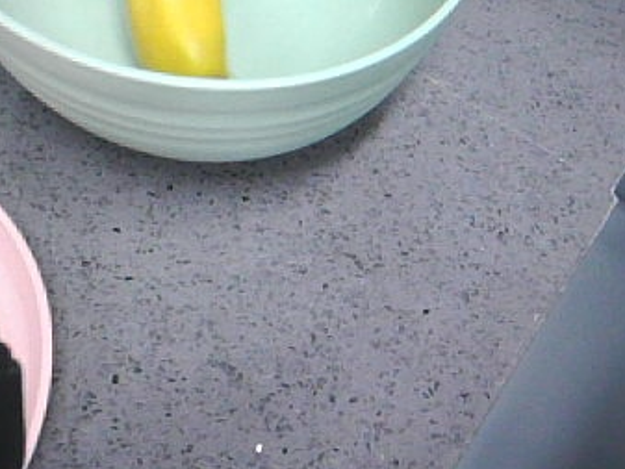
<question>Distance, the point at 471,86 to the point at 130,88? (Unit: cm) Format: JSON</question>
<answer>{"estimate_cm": 18.9}</answer>
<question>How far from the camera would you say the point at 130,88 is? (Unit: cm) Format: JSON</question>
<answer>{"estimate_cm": 26.5}</answer>
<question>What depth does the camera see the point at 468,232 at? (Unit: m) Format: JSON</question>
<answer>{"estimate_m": 0.363}</answer>
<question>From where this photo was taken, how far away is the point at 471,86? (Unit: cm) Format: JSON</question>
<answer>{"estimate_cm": 40.5}</answer>
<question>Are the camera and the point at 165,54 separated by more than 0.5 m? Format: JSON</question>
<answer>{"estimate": false}</answer>
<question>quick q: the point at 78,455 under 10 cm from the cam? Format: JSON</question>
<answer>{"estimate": false}</answer>
